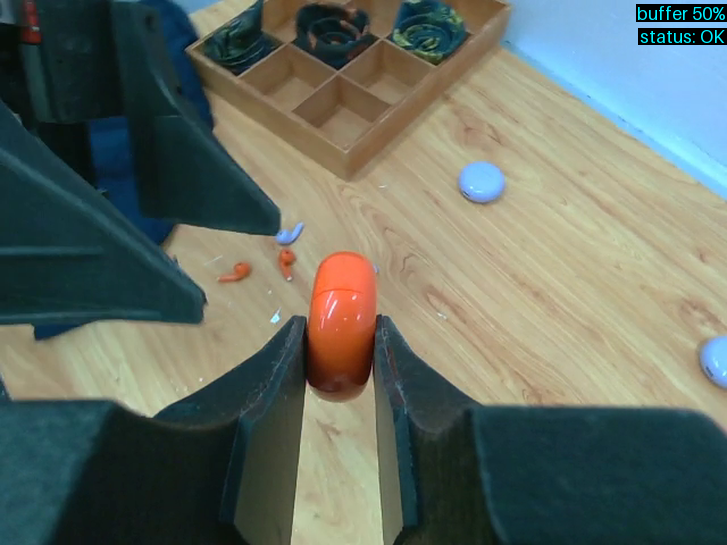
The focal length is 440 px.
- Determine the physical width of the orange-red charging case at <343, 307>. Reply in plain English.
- The physical width of the orange-red charging case at <343, 307> comes out to 19 mm.
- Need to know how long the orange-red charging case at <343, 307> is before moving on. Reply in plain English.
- The real-world length of the orange-red charging case at <343, 307> comes to approximately 44 mm.
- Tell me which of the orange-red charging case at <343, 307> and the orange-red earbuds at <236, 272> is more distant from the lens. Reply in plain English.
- Comparing the orange-red earbuds at <236, 272> and the orange-red charging case at <343, 307>, the more distant object is the orange-red earbuds.
